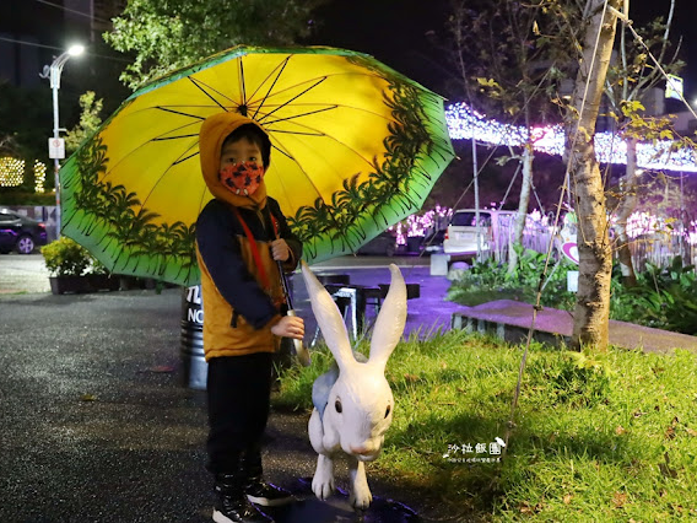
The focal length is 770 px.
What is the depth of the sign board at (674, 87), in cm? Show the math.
Endpoints: (674, 75), (674, 98)
True size ≈ 16.8 cm
Size in pixels = 98 − 75 = 23 px
Depth = focal length × true size / size in pixels = 770 × 16.8 / 23 = 562.4 cm
